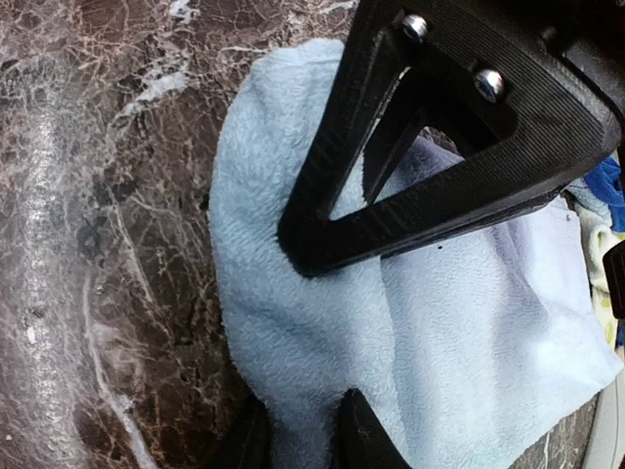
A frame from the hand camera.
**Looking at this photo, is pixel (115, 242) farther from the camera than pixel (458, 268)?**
No.

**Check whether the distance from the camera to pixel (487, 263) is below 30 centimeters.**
Yes.

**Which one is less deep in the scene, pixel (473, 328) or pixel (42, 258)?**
Pixel (42, 258).

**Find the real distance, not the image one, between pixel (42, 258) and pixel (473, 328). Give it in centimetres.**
15.8 centimeters.

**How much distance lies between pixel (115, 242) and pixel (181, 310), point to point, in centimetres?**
2.8 centimeters.

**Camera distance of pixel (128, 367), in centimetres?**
8.1 centimeters.

